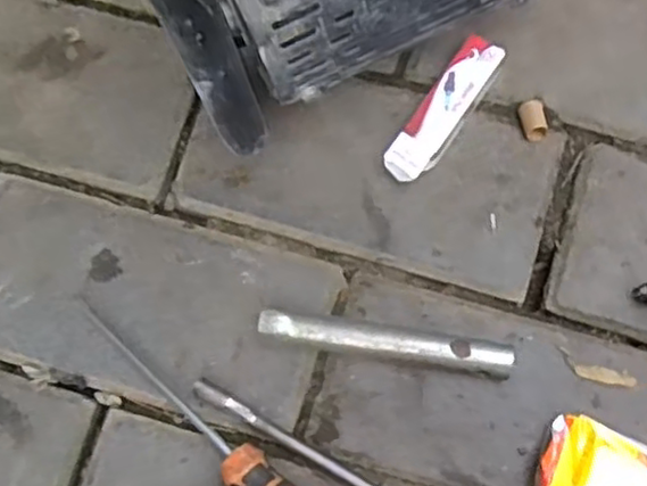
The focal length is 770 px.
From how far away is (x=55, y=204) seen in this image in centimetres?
52.6

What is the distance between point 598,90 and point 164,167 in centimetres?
29.2

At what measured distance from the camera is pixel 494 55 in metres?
0.506

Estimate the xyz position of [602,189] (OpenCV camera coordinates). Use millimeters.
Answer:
(180, -33, 494)

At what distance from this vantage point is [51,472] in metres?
0.473

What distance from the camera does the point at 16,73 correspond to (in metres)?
0.561

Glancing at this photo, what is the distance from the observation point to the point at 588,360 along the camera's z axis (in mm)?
461

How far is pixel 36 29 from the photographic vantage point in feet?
1.864

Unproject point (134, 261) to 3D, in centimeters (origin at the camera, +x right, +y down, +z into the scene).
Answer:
(-11.9, 1.4, 51.0)

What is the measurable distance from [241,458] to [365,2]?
0.841 ft

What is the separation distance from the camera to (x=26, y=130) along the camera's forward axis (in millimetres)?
548

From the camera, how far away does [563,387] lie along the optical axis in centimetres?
45.6

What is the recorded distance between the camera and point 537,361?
46.1 centimetres

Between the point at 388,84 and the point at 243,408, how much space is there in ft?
0.767

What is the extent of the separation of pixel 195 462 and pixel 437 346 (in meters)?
0.162

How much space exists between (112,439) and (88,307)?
0.085m

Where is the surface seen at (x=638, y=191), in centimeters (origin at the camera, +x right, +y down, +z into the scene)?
(20.3, -3.2, 49.0)

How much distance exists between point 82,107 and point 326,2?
217 millimetres
